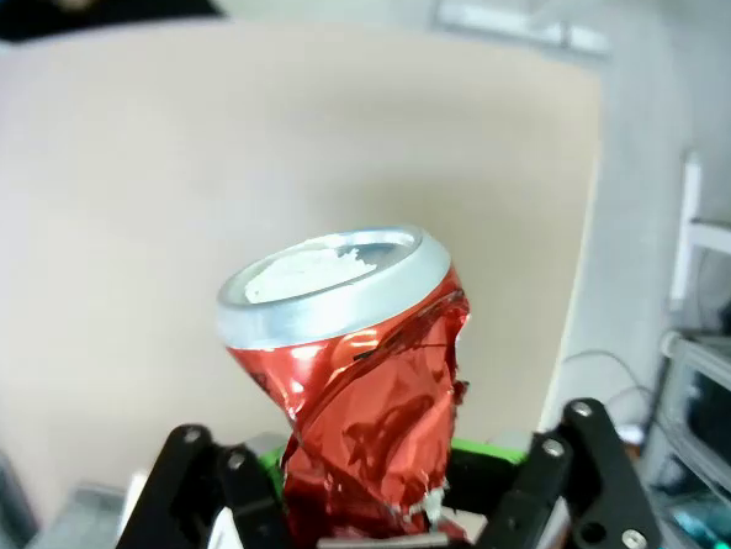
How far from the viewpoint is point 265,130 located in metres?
0.23

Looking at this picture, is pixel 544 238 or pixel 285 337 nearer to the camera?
pixel 285 337

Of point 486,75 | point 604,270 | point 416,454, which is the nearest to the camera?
point 416,454

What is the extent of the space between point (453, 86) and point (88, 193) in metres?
0.23

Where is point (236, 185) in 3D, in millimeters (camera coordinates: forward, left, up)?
(243, 72, 50)

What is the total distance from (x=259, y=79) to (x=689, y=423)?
5.446ft

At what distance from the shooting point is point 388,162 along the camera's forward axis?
235 mm

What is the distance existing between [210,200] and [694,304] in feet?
4.96

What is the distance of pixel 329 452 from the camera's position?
93 mm

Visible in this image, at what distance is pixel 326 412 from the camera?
0.10 m

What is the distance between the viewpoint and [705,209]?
1.07 meters

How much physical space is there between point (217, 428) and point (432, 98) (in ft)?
0.80

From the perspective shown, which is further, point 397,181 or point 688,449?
point 688,449

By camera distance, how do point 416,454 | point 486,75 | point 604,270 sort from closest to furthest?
point 416,454 < point 486,75 < point 604,270

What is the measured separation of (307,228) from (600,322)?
3.847 ft

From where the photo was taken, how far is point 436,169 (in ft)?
0.77

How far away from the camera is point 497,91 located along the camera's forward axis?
22.3cm

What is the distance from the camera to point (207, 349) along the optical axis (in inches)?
10.49

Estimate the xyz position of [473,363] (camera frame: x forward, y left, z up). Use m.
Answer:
(0.256, -0.064, -0.052)

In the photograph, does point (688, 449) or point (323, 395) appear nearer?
point (323, 395)

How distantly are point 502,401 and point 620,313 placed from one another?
1.11 m

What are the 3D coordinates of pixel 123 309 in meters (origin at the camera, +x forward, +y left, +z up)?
(0.266, 0.159, -0.022)

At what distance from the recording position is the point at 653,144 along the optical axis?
1055 mm
